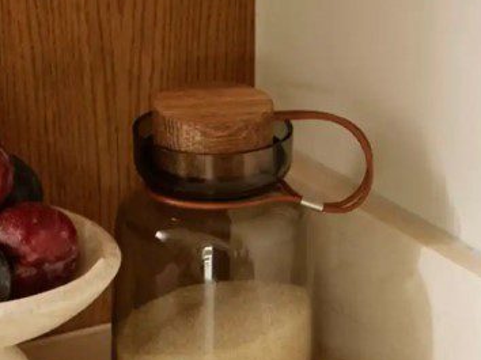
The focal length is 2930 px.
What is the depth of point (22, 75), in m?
1.674
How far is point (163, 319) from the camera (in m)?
1.621
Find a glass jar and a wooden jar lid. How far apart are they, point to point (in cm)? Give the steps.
Glass jar: at (215, 268), depth ≈ 160.9 cm
Wooden jar lid: at (212, 118), depth ≈ 157.0 cm
Difference in the image plane ≈ 7.6 cm
Depth difference = 160.9 − 157.0 = 3.9 cm
Distance = √(difference in the image plane² + depth difference²) = √(7.6² + 3.9²) = 8.5 cm
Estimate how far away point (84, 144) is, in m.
1.718
